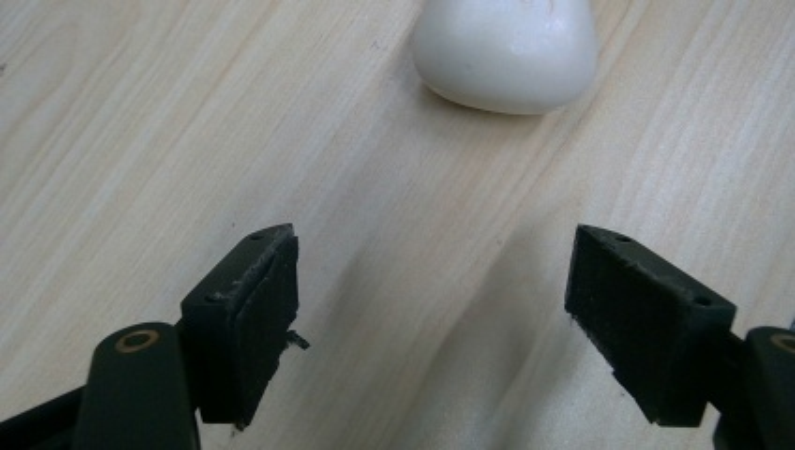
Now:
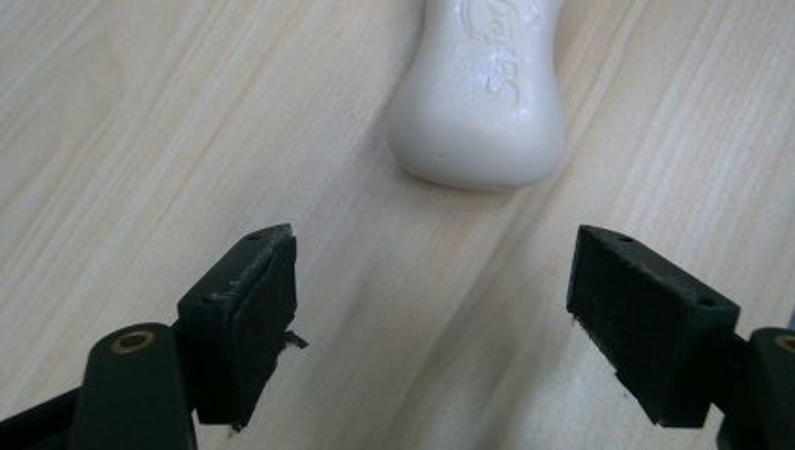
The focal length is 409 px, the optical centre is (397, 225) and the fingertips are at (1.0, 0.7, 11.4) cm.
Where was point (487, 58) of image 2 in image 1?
out of view
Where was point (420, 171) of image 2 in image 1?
[446, 89]
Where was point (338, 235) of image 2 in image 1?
[357, 161]
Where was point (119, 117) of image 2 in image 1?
[134, 40]
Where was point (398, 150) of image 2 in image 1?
[424, 66]
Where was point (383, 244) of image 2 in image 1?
[403, 171]
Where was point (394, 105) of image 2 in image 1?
[420, 27]
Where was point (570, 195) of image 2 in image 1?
[596, 129]
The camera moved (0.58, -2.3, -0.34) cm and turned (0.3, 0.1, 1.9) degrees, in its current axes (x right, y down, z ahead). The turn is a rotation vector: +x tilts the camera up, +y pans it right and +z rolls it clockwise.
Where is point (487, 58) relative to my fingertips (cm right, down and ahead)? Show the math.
Match in image 1: out of view, so can't triangulate
Depth: about 11.0 cm
Right of the camera = (x - centre x) * depth / focal length = (487 - 397) * 11.0 / 409 = 2.4 cm
Down from the camera = (y - centre y) * depth / focal length = (58 - 225) * 11.0 / 409 = -4.5 cm
From the fingertips = (right, down, depth) - fingertips = (2.4, -4.5, 11.0) - (1.0, 0.7, 11.4) = (1.4, -5.2, -0.4) cm
Would closing now pinch that exact spot? no
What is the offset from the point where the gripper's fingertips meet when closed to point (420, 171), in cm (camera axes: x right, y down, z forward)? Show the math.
Match in image 1: (446, 89)
Lens distortion: small
Without the rotation = (446, 89) rotated by (-0.3, -0.1, -1.9) degrees = (441, 90)
Shift in y = 90 - 171 = -81 px
Pixels from centre = 90 - 225 = -135 px
Depth = (focal length * move down - pixels from centre * move ahead) / shift = (409 * (-2.3) - (-135) * (-0.34)) / (-81) = (-940.7 - 45.9) / (-81) = -986.6 / (-81) = 12.2 cm
Right of the camera = (x - centre x) * depth / focal length = (420 - 397) * 12.2 / 409 = 0.7 cm
Down from the camera = (y - centre y) * depth / focal length = (171 - 225) * 12.2 / 409 = -1.6 cm
From the fingertips = (right, down, depth) - fingertips = (0.7, -1.6, 12.2) - (1.0, 0.7, 11.4) = (-0.3, -2.3, 0.8) cm
Would closing now pinch that exact spot? no
